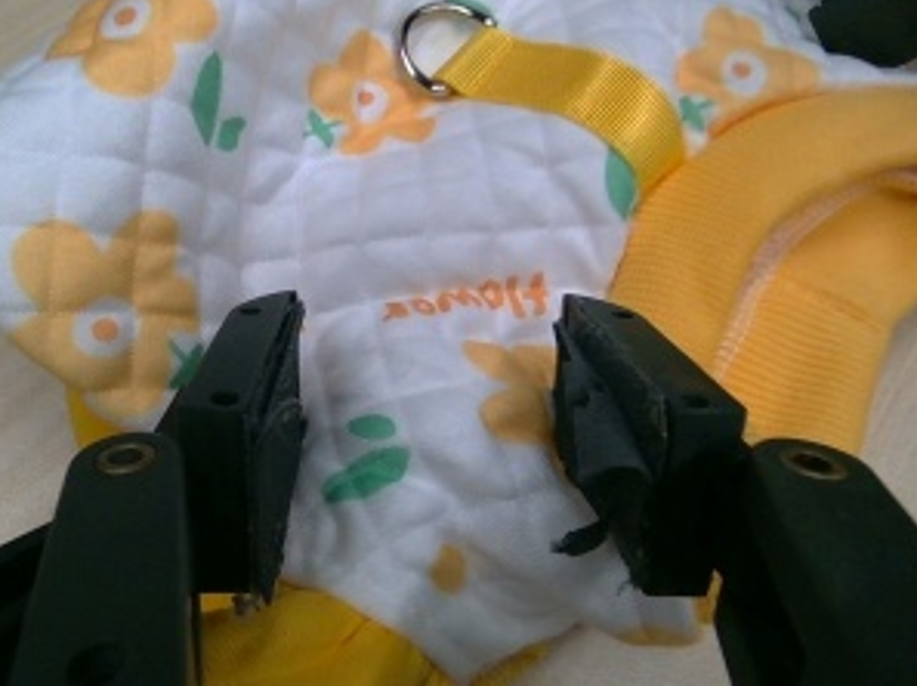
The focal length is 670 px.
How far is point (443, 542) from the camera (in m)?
0.081
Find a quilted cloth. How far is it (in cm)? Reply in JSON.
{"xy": [208, 159], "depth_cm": 10.8}
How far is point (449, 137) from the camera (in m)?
0.122
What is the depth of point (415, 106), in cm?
13.0
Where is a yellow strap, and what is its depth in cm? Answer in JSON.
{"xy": [572, 81], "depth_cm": 12.3}
